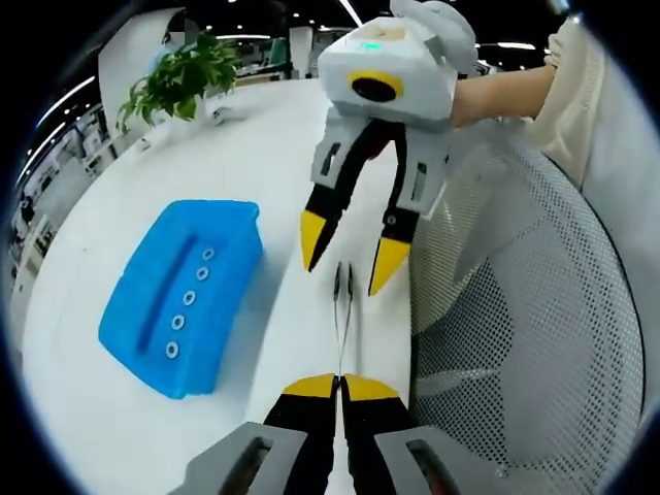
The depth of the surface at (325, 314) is 7.1 inches.
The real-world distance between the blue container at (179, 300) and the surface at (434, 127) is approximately 10.1 inches.
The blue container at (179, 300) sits 6.7 inches from the camera.
